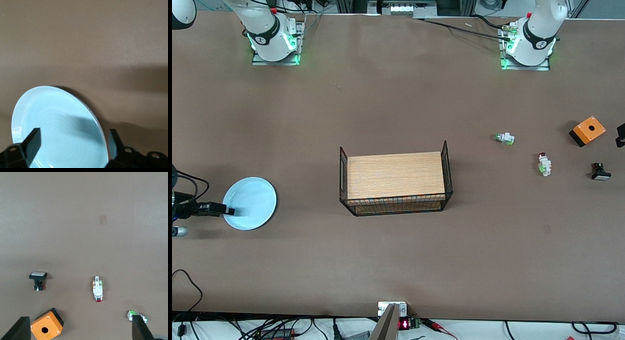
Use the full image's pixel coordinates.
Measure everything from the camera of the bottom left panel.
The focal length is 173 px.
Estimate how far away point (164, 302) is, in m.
0.588
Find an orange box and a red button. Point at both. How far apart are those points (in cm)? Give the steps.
Orange box: pixel (47, 326), depth ≈ 53.8 cm
Red button: pixel (99, 301), depth ≈ 56.5 cm
Difference across the image ≈ 17.8 cm
Depth difference = 56.5 - 53.8 = 2.7 cm
Total distance = √(difference across the image² + depth difference²) = √(17.8² + 2.7²) = 18.0 cm
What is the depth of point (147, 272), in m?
0.577
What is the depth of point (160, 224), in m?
0.558
